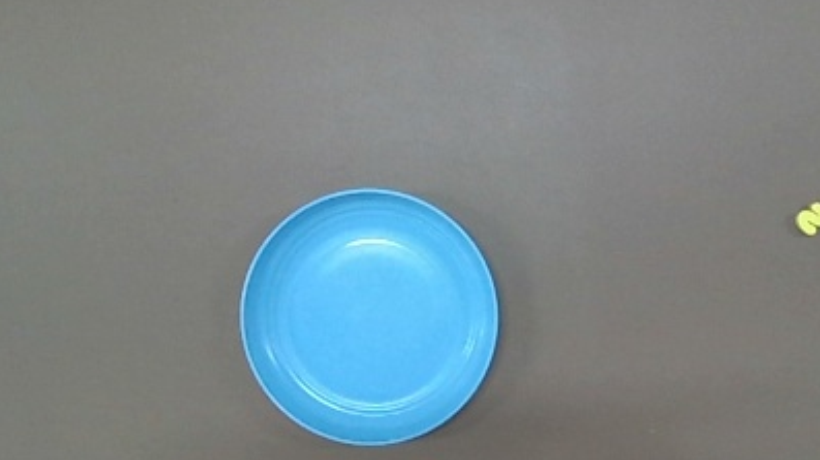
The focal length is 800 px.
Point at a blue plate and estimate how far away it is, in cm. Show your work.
Pixel: (368, 314)
Opposite edges: (240, 317), (496, 317)
Apparent span = 496 − 240 = 256 px
True span ≈ 19.7 cm
Distance from the camera = focal length × true span ÷ apparent span = 800 × 19.7 ÷ 256 = 61.6 cm
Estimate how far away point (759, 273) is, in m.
0.632
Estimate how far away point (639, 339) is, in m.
0.636
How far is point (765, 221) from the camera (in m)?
0.630
